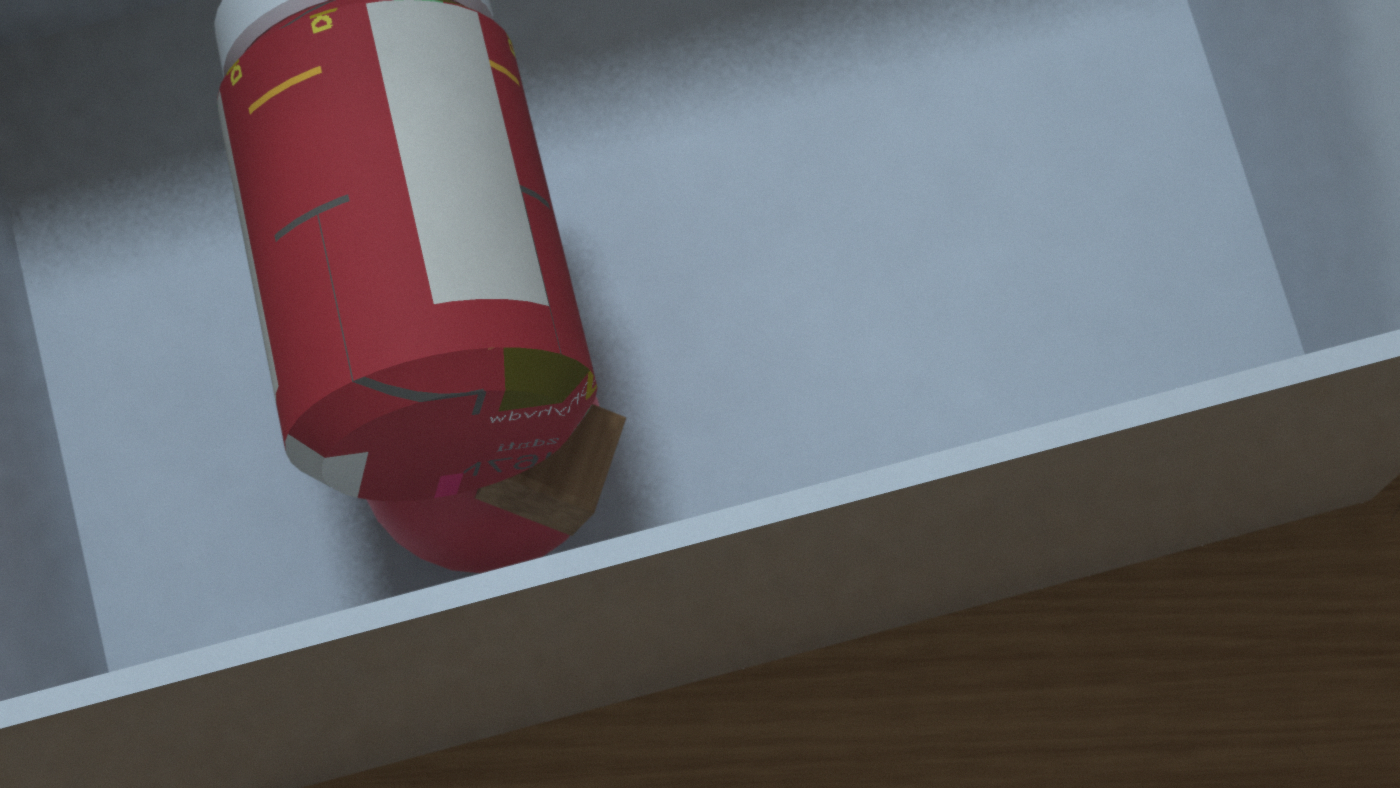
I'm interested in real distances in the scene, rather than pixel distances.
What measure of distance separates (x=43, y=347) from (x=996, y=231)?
230mm

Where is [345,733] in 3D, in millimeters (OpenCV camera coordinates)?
(-74, 71, 568)

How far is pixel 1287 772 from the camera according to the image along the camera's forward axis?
2.052 ft

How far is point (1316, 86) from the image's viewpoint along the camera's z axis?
22.91 inches

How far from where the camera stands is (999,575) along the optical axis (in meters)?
0.599

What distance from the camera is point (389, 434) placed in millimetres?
519

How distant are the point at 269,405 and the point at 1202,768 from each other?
234 millimetres

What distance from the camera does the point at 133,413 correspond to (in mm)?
647

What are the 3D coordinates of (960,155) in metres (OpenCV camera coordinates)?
(0.063, -0.058, 0.659)

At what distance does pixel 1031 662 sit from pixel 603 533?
0.104 metres

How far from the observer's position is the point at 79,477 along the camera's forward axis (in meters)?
0.643

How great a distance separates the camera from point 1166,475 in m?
0.530

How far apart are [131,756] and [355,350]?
0.092 metres

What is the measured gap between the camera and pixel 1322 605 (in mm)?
635

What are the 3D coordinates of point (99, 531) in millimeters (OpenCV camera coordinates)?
(-141, 32, 640)

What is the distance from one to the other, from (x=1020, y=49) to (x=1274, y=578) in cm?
14.2

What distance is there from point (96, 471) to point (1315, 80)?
0.964 ft

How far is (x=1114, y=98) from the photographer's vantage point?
2.172 feet
